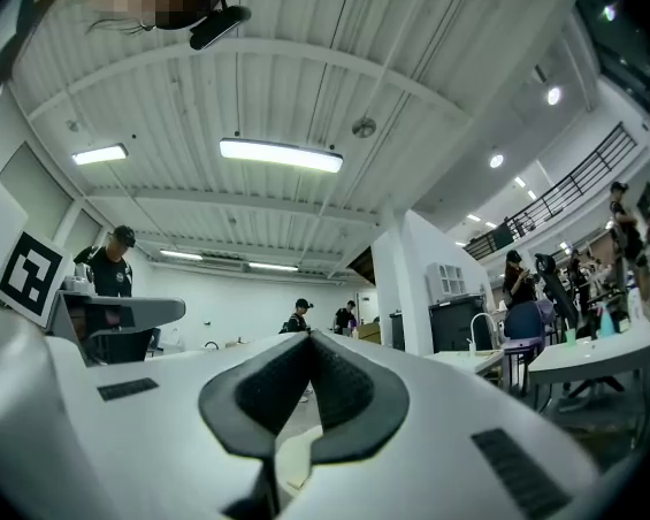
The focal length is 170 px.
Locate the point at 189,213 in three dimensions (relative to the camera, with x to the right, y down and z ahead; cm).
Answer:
(-251.2, -83.5, 260.5)

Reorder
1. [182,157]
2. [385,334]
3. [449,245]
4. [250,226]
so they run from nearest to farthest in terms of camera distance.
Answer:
[182,157] < [385,334] < [250,226] < [449,245]

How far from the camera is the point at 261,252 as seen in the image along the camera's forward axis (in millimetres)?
3788

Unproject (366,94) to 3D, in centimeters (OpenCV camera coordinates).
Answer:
(40.0, -145.6, 115.1)

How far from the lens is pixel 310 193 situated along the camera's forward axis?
7.799ft

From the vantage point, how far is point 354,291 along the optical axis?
18.967 ft

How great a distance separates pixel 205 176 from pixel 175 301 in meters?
2.559

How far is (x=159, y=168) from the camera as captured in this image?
63.15 inches

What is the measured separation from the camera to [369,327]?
10.354 feet

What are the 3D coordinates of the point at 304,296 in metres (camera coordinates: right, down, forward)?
(-0.623, 1.113, 5.243)

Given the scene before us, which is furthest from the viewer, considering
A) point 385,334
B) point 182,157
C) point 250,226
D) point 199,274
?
point 199,274

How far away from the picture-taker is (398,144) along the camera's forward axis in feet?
5.392

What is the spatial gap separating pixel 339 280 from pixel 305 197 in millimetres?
3333

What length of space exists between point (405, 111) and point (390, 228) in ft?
4.902

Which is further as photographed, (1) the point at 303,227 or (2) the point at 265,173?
(1) the point at 303,227

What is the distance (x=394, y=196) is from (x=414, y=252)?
2.793 ft

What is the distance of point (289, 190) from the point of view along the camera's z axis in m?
2.286

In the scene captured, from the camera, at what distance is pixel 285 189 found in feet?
7.449

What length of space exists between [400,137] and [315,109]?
0.960m

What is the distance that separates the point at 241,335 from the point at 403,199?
4938 millimetres

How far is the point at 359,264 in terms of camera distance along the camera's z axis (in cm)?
442.6

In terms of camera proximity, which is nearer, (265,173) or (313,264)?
(265,173)

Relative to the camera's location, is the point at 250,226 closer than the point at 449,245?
Yes
